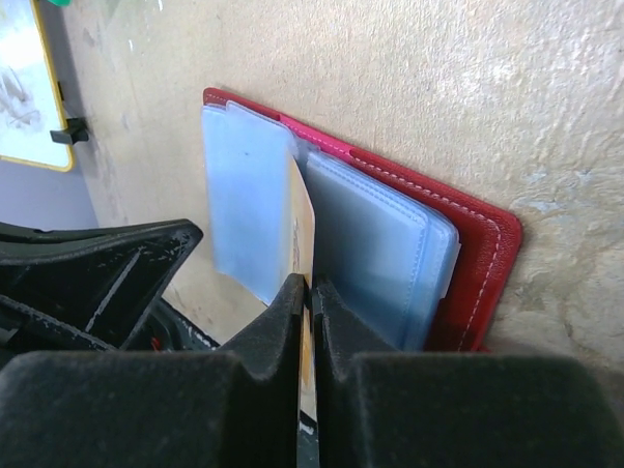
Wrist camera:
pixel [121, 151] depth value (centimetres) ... 39.0
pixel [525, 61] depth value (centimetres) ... 8.5
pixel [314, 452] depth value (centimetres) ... 22.5
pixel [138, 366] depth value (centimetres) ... 3.4
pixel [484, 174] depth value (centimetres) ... 10.0
